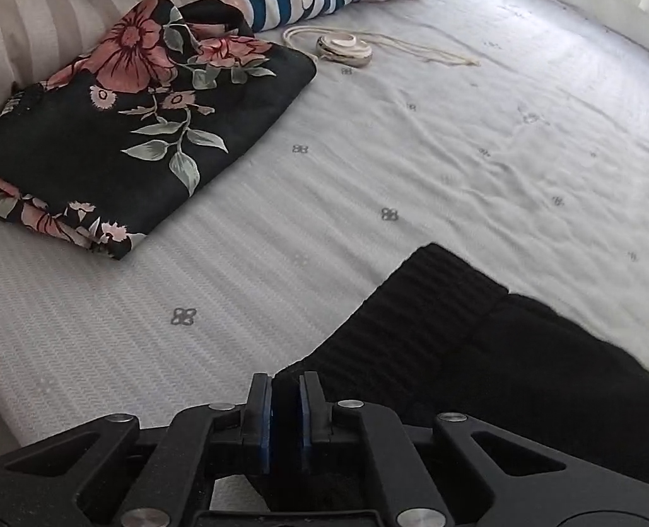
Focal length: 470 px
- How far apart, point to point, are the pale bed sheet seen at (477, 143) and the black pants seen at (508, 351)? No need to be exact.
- 27 centimeters
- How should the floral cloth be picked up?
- Support it from underneath and lift it gently so that it stays folded.
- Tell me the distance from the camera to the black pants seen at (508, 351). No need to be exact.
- 20 centimeters
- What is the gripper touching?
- It appears to have the edge of the black garment's ribbed waistband between its jaws.
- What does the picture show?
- A black gripper is over a pale patterned bed with a black garment, a folded black floral cloth, a striped cloth and a round object with a cord lying on it.
